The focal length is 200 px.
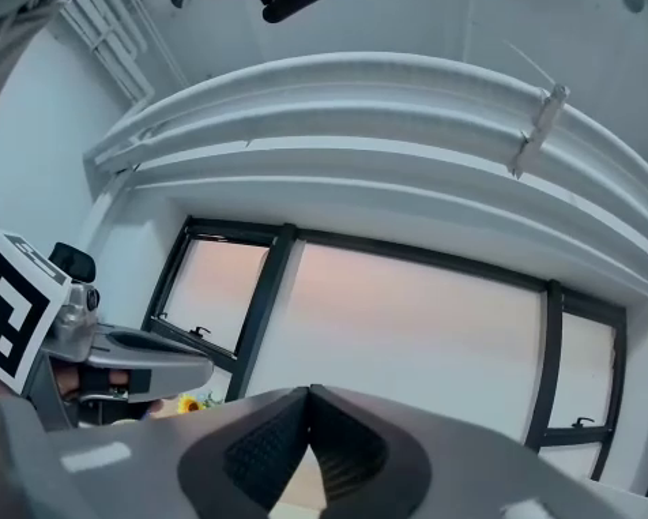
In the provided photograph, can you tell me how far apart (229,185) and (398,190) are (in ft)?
3.112

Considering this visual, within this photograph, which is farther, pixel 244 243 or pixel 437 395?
pixel 244 243

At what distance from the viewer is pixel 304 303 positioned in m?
1.132

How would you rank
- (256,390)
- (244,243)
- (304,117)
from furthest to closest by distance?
(244,243)
(256,390)
(304,117)

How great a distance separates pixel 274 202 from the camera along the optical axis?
42.23 inches

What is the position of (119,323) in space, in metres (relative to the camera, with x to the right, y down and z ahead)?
(-1.416, 0.404, 0.985)

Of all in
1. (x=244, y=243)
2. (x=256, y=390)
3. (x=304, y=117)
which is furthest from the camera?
(x=244, y=243)

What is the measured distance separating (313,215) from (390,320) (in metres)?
0.691

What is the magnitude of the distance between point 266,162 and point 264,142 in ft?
0.457

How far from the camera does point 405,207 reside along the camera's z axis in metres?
0.898

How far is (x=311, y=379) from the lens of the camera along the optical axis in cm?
95.4

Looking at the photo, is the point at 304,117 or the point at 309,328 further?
the point at 309,328

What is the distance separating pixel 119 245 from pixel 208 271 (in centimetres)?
83.6

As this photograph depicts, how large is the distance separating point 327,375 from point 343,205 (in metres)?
0.853

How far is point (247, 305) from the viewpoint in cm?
117.1

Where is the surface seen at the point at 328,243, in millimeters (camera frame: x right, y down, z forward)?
(29, -98, 1231)

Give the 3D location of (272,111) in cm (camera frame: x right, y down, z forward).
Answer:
(-21.1, -65.5, 79.5)

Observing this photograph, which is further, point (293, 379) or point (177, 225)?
point (177, 225)

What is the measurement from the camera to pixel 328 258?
1219 millimetres

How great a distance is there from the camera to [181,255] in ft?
4.545

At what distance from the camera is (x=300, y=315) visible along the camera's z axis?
1.107 metres

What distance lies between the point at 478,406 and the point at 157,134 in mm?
2495

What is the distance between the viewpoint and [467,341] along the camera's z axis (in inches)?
36.06
